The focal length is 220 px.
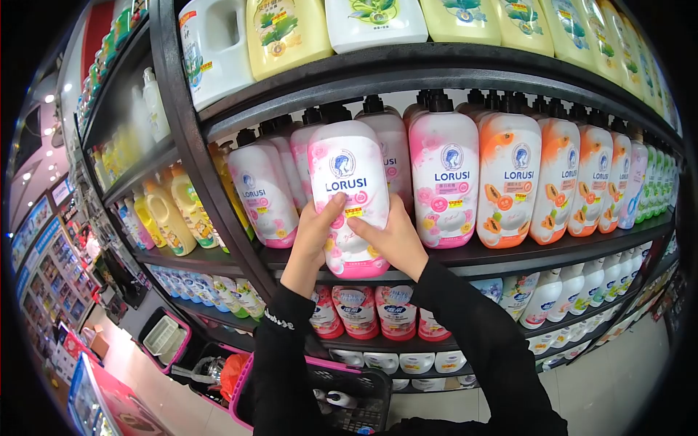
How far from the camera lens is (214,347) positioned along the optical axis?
919 millimetres

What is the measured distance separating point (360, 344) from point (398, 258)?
0.504 meters

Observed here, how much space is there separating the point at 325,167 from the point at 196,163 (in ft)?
0.737

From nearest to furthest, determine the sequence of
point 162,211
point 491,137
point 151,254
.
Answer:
point 491,137
point 162,211
point 151,254

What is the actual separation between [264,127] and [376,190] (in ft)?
0.931

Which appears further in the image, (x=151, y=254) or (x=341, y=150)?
(x=151, y=254)

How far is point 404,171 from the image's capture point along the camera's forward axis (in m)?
0.381

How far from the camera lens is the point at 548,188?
24.2 centimetres

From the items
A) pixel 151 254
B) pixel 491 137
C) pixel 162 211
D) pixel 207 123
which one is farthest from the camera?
pixel 151 254

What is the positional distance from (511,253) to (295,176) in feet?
1.429

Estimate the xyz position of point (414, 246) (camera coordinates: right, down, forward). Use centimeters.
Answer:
(7.9, 3.2, 27.5)

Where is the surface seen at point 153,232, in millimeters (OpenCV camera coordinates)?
(-686, 39, 545)

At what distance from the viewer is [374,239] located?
279 millimetres

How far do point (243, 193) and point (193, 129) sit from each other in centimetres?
15.6

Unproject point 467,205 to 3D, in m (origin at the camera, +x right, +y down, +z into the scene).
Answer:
(0.174, -0.025, 0.305)

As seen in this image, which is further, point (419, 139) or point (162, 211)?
point (162, 211)

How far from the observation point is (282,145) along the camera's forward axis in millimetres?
398

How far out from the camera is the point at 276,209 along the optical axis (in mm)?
393

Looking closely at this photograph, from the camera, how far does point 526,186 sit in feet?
0.816

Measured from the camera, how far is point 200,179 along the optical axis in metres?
0.314

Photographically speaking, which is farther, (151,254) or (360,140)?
(151,254)

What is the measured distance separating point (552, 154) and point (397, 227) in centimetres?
26.8

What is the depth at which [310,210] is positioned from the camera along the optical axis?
1.044 feet
